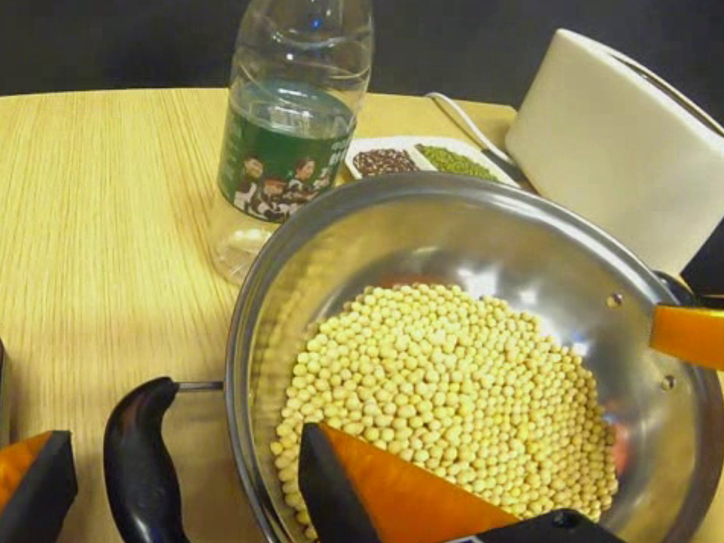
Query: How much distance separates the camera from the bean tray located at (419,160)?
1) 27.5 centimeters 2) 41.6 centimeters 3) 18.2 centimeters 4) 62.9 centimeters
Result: 2) 41.6 centimeters
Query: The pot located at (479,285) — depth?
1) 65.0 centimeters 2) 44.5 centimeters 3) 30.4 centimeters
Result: 3) 30.4 centimeters
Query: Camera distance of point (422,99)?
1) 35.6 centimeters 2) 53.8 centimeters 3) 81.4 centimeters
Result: 2) 53.8 centimeters
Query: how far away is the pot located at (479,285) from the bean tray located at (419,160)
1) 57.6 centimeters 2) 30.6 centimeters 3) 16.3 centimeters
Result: 3) 16.3 centimeters
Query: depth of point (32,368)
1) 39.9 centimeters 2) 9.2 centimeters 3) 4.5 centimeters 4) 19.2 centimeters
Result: 4) 19.2 centimeters
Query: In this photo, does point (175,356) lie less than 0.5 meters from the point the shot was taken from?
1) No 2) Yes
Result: 2) Yes
